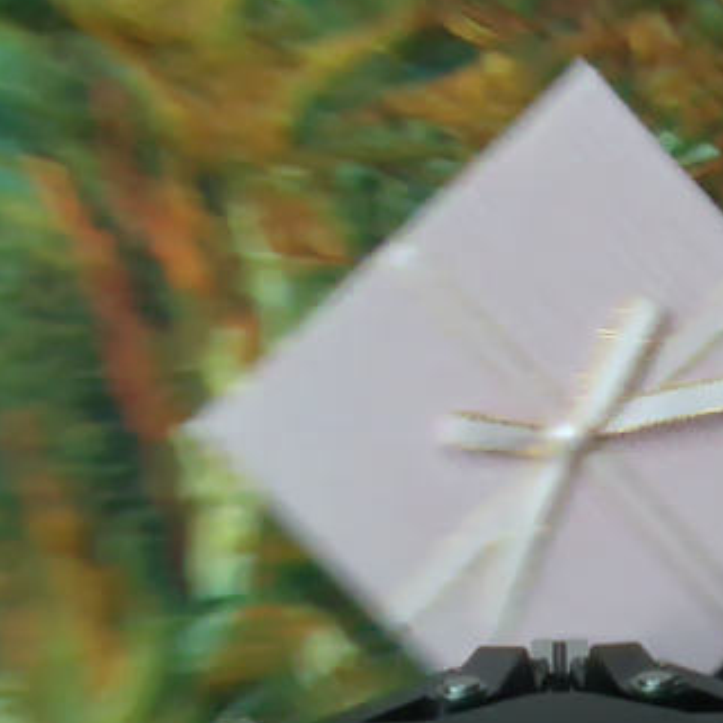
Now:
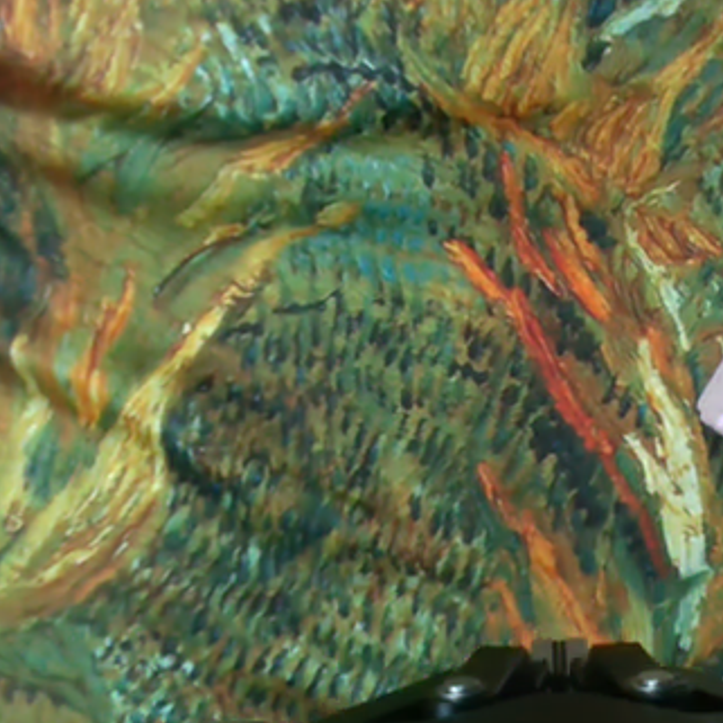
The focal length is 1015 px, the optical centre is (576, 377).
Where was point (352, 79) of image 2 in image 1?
out of view
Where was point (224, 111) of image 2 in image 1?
out of view
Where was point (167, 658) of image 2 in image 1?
out of view
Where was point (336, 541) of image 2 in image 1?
out of view
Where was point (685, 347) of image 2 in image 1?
hidden
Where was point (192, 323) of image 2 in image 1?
out of view
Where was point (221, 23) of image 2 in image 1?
out of view
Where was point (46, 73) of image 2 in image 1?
out of view
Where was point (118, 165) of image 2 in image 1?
out of view
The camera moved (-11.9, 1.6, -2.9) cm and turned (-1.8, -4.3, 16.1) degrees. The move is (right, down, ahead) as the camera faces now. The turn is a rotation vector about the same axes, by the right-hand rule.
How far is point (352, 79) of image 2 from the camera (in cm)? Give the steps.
Same point in image 1: out of view, so can't triangulate
Estimated depth: about 37.3 cm
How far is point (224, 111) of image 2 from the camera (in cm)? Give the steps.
Same point in image 1: out of view, so can't triangulate
Estimated depth: about 37.0 cm
